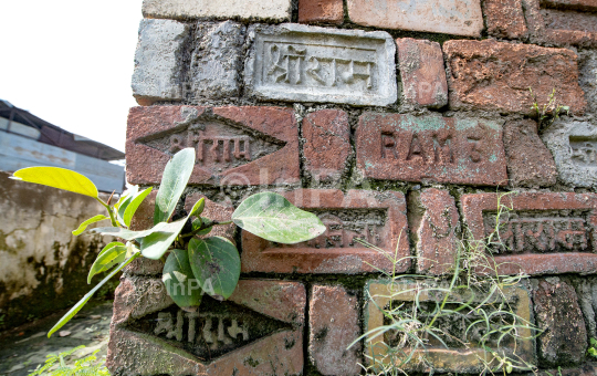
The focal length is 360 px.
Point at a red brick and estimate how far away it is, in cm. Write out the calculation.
Pixel: (338, 240)
Edges: (241, 256), (405, 222)
Span in the image = √((405 - 241)² + (256 - 222)²) = 167 px
Real span ≈ 23.0 cm
Distance = focal length × real span / span in the image = 360 × 23.0 / 167 = 49.6 cm
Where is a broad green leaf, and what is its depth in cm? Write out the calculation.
Pixel: (276, 219)
Edges: (234, 210), (324, 231)
Span in the image = √((324 - 234)² + (231 - 210)²) = 92 px
Real span ≈ 10.6 cm
Distance = focal length × real span / span in the image = 360 × 10.6 / 92 = 41.5 cm
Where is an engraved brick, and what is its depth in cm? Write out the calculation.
Pixel: (215, 144)
Edges: (128, 139), (296, 148)
Span in the image = √((296 - 128)² + (148 - 139)²) = 168 px
Real span ≈ 23.8 cm
Distance = focal length × real span / span in the image = 360 × 23.8 / 168 = 51.0 cm
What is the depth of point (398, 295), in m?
0.476
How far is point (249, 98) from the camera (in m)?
0.530
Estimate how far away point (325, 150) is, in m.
0.517
